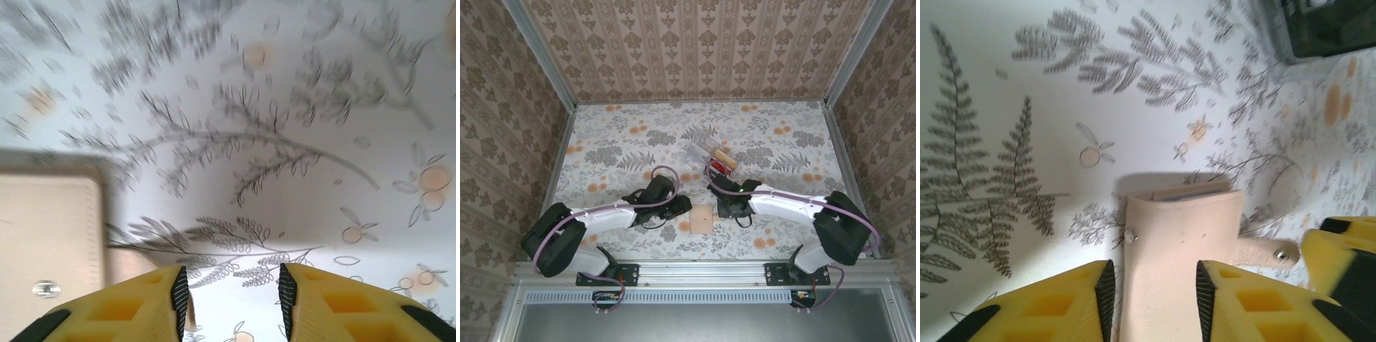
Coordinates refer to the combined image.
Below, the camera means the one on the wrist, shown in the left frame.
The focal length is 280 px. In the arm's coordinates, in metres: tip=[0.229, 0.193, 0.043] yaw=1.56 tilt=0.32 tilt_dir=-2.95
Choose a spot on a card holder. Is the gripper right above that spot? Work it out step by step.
Card holder: pixel (46, 236)
Where the gripper would land: (237, 238)
Offset right in the picture ≈ -0.081 m
Offset up in the picture ≈ 0.006 m
Picture right, in the arm's axes = (cos(yaw), sin(yaw)) = (cos(1.56), sin(1.56)) = (0.011, 1.000)
Picture up, in the arm's axes = (-sin(yaw), cos(yaw)) = (-1.000, 0.011)
Move = offset right × picture right + offset up × picture up = -0.081 × (0.011, 1.000) + 0.006 × (-1.000, 0.011) = (-0.007, -0.081) m
New position = tip + move = (0.229, 0.193) + (-0.007, -0.081) = (0.222, 0.112) m
Length of the move = √((-0.007)² + (-0.081)²) = 0.081 m
Lined up (within 0.02 m)? 0.081 ≥ 0.02, so no
